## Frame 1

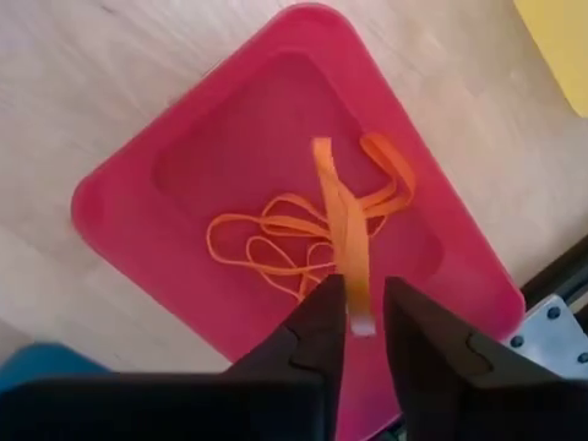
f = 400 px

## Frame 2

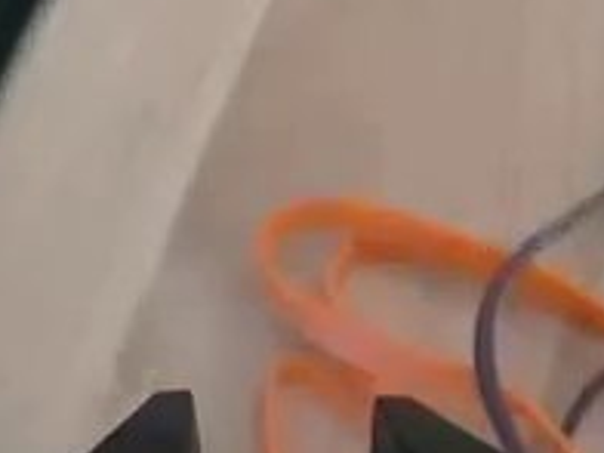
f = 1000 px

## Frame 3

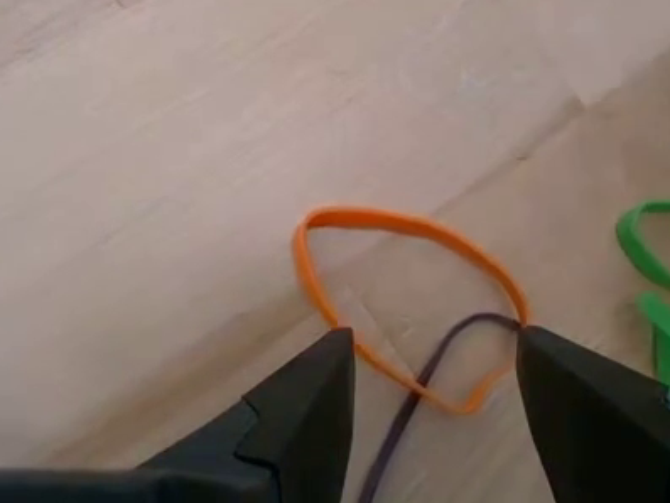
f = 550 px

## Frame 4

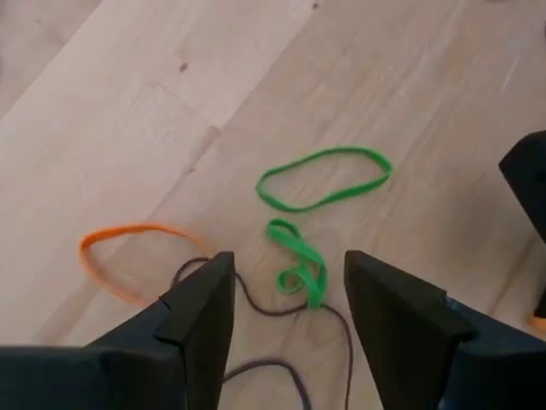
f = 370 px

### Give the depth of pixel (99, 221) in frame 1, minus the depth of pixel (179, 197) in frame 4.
-1.2 inches.

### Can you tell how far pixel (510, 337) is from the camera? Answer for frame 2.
6.3 inches.

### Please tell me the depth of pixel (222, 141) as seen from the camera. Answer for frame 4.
8.0 inches.

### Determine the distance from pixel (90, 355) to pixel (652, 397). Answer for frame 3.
5.0 inches.

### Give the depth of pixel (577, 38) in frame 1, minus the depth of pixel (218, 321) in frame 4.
3.7 inches.

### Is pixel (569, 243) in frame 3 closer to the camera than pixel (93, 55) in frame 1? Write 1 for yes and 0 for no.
1

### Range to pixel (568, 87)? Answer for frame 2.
7.0 inches.

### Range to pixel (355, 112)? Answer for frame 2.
7.1 inches.

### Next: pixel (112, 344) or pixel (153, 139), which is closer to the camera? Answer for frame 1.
Pixel (153, 139).

